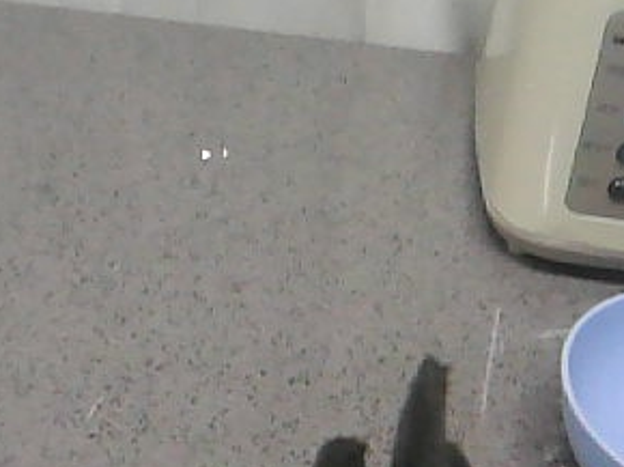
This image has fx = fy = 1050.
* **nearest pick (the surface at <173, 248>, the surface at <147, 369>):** the surface at <147, 369>
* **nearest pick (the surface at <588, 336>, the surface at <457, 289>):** the surface at <588, 336>
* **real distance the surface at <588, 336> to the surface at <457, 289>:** 0.11 m
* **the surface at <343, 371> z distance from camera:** 0.48 m
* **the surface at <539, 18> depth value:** 0.48 m
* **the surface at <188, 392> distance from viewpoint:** 0.47 m
